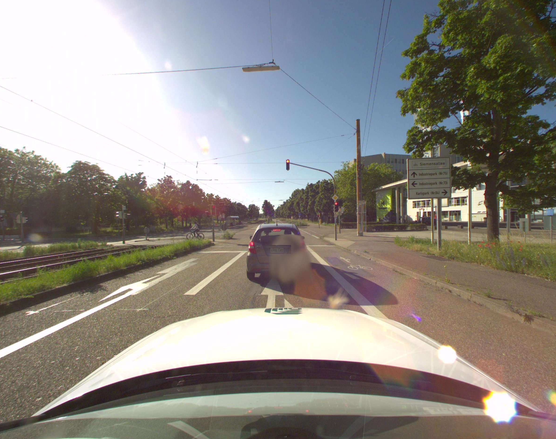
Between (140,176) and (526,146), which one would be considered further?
(140,176)

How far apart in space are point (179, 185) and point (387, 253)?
252 ft

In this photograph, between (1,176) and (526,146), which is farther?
(1,176)

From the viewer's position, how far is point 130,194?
41.0 meters

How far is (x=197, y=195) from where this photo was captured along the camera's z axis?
2706 inches

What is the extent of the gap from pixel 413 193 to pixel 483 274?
4.93 metres

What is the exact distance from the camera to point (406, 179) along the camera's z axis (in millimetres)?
10132

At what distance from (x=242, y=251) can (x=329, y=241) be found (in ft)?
29.1

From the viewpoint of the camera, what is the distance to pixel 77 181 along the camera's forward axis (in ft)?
132

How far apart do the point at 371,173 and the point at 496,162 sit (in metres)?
44.0

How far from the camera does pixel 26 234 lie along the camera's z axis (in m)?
38.1

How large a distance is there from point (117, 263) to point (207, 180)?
15439mm

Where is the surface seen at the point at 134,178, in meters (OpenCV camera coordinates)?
(-27.26, -7.76, 43.69)

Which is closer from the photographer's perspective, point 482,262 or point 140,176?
point 482,262

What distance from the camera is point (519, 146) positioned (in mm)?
9357

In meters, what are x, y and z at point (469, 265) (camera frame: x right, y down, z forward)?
(6.16, 1.46, 7.23)

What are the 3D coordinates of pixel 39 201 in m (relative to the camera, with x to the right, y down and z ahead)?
(-42.60, -3.24, 41.13)

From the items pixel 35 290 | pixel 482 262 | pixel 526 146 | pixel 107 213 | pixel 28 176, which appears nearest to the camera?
pixel 35 290

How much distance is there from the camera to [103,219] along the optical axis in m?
41.6

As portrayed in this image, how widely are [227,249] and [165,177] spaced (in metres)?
52.2

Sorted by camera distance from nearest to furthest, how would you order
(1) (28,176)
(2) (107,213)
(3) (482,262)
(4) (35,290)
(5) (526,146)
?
1. (4) (35,290)
2. (3) (482,262)
3. (5) (526,146)
4. (2) (107,213)
5. (1) (28,176)

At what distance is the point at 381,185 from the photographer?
5069 centimetres

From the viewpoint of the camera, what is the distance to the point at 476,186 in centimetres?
1143
